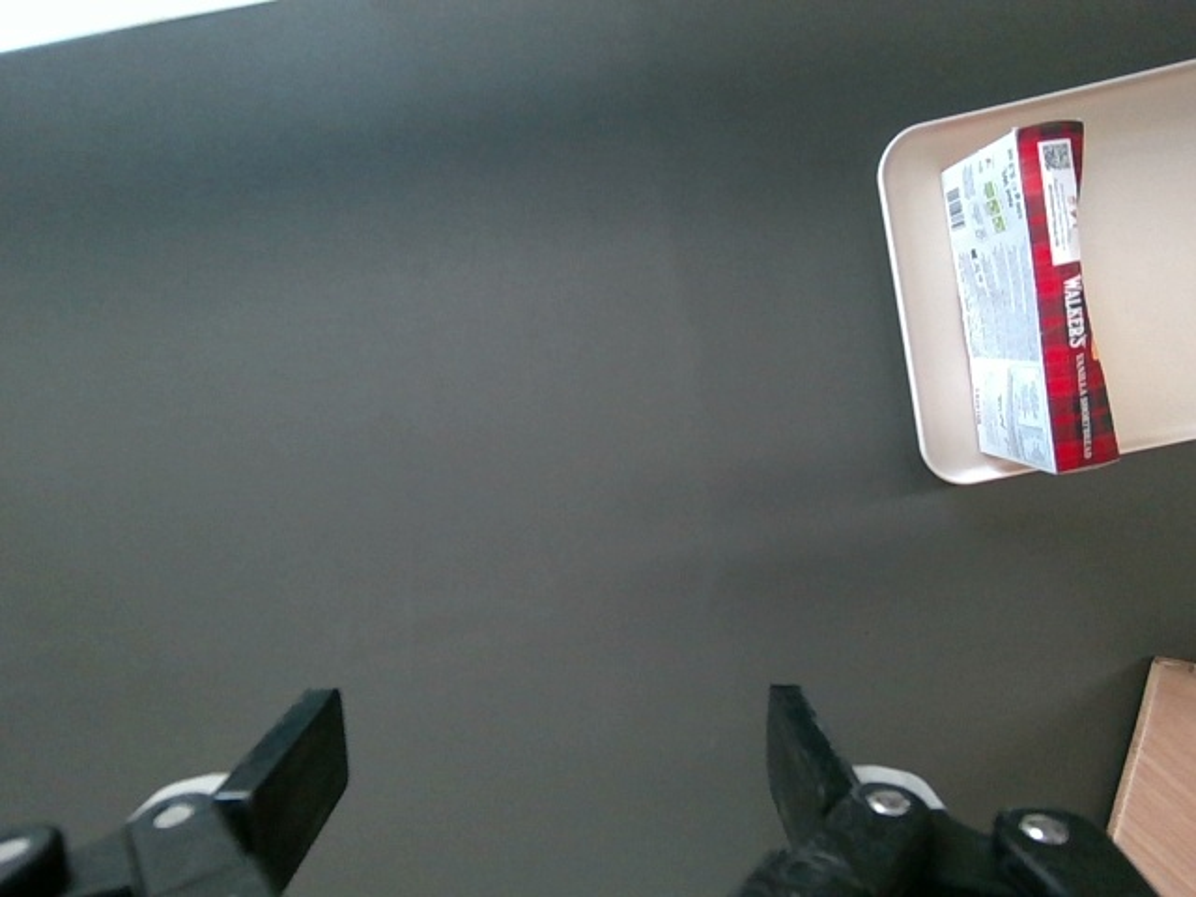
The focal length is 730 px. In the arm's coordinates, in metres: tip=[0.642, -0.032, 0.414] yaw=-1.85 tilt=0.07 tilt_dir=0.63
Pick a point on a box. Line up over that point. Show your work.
Box: at (1011, 197)
Going straight down, the gripper lands at: (611, 460)
Offset right in the picture ~ 0.250 m
Offset up in the picture ~ 0.174 m
Picture right, in the arm's axes = (cos(yaw), sin(yaw)) = (cos(-1.85), sin(-1.85)) = (-0.276, -0.961)
Picture up, in the arm's axes = (-sin(yaw), cos(yaw)) = (0.961, -0.276)
Move = offset right * picture right + offset up * picture up = 0.250 * (-0.276, -0.961) + 0.174 * (0.961, -0.276) = (0.098, -0.288) m
Goal = tip + move = (0.642, -0.032) + (0.098, -0.288) = (0.740, -0.320) m
Length of the move = sqrt(0.098**2 + (-0.288)**2) = 0.304 m
Lined up before the move (within 0.02 m)? 0.304 >= 0.02, so no
